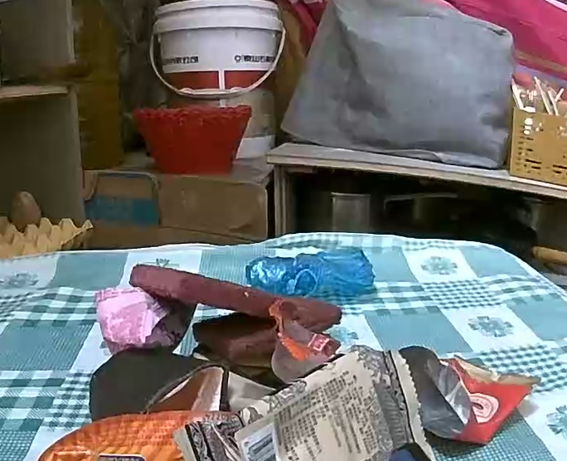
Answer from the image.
Depth comparison between point 369,13 and point 65,29: which is farther? point 369,13
How far away does point 77,86 sit from the point where this was shot? Roughly is fine. 0.86 m
How much farther from the camera is point 430,395 than point 128,419? Roughly is fine. 0.07 m
How far apart, point to point, are point 200,49 and point 190,436? Roughly is fine. 1.04 m
between point 200,49 and point 190,436 which is further from camera point 200,49
How far is point 369,13 away from point 128,419? Roughly is fine. 1.00 m
